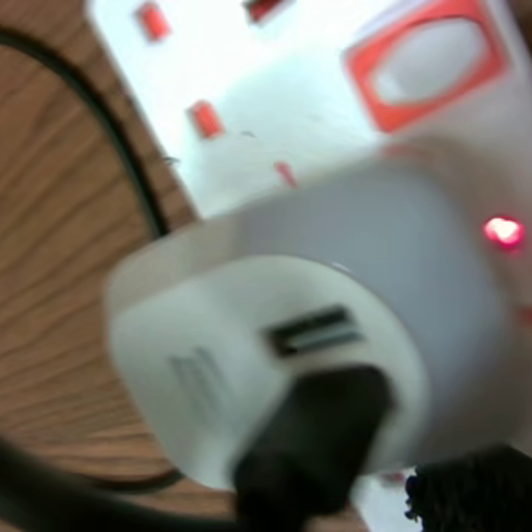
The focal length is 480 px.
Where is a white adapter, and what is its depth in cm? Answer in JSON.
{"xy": [339, 278], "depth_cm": 5.9}
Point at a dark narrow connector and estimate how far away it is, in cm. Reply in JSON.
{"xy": [325, 330], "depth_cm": 6.3}
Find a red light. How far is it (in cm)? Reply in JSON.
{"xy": [503, 228], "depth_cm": 8.0}
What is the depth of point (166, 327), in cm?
7.7
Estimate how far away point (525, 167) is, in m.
0.077
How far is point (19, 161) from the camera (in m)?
0.166
